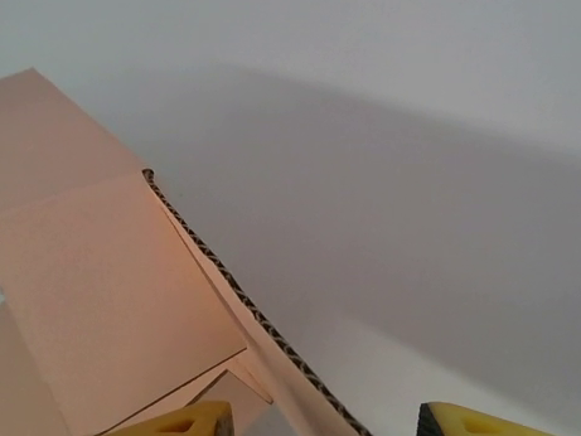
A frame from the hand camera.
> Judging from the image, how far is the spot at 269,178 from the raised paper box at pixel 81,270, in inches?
7.5in
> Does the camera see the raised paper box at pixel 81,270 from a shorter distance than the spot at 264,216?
yes
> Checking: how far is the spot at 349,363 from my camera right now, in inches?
9.5in
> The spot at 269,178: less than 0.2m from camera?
no
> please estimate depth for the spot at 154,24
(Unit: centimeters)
43.8cm
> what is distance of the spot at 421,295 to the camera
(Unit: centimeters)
24.3cm
